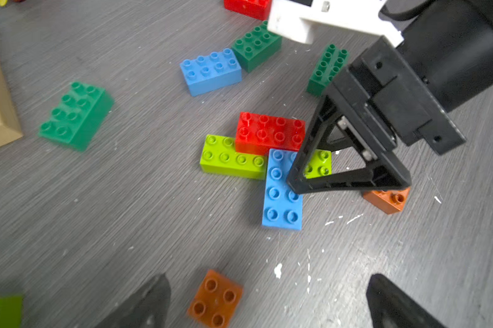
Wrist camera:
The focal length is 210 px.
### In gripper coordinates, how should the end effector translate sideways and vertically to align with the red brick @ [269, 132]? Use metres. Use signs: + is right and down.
[0.005, -0.031]

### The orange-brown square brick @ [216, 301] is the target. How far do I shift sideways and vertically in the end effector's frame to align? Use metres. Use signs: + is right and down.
[-0.037, 0.065]

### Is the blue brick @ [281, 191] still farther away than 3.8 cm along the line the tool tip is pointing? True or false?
True

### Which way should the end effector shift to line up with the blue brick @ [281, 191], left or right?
right

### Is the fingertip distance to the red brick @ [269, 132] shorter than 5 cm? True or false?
False

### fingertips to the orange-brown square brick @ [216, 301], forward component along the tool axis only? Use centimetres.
3.5

